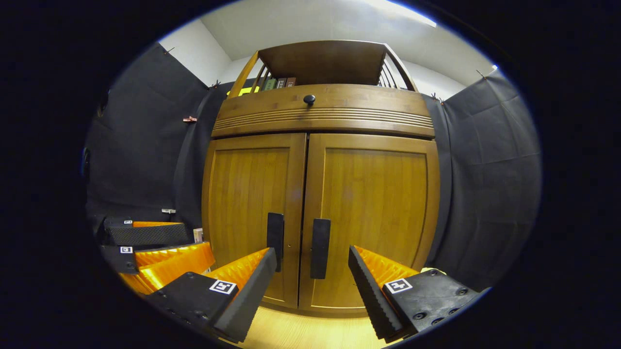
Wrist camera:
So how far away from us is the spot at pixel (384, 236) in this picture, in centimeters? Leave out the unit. 25.9
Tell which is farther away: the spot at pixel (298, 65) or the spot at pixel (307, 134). spot at pixel (298, 65)
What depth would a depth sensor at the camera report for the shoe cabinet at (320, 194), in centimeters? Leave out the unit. 29.2
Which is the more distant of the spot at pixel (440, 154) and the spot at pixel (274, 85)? spot at pixel (440, 154)
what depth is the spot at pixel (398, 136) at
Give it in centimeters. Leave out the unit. 28.0
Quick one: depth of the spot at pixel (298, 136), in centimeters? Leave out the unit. 31.2
